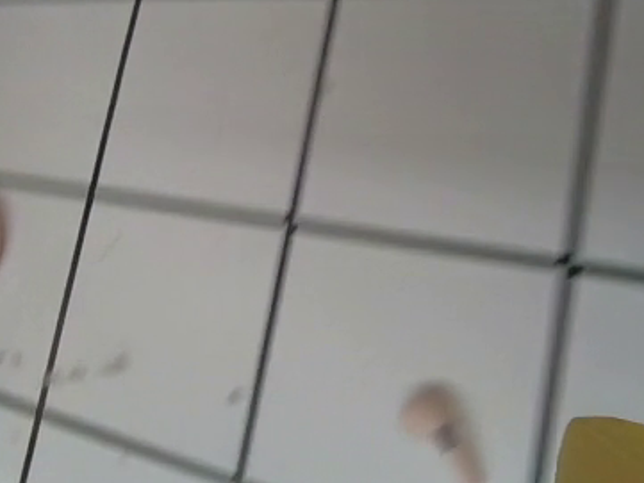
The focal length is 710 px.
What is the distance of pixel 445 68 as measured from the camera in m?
0.27

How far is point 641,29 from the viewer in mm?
247

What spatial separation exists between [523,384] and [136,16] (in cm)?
23.0

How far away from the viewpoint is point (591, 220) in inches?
9.56

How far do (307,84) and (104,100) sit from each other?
0.10 metres

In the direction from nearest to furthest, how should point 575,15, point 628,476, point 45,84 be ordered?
1. point 628,476
2. point 575,15
3. point 45,84

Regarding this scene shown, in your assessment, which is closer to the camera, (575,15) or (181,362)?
(575,15)

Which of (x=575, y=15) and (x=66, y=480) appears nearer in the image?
(x=575, y=15)

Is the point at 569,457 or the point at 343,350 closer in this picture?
the point at 569,457

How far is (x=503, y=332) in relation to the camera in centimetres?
24.6

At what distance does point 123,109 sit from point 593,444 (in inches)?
10.56

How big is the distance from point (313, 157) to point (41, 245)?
5.39 inches

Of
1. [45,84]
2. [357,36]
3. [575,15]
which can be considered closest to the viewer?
[575,15]

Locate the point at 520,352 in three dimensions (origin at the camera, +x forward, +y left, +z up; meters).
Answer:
(0.243, -0.064, -0.036)

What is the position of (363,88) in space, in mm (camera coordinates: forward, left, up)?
(277, -16, 60)

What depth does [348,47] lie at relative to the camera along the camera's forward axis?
28.1 centimetres

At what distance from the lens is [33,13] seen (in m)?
0.34

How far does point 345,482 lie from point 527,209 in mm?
113

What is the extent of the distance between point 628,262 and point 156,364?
17.7 cm

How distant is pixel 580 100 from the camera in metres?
0.25

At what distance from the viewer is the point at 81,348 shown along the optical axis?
0.30m

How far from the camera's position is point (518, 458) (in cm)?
23.8

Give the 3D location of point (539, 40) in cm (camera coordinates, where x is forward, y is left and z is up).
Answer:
(25.7, -7.7, 7.2)
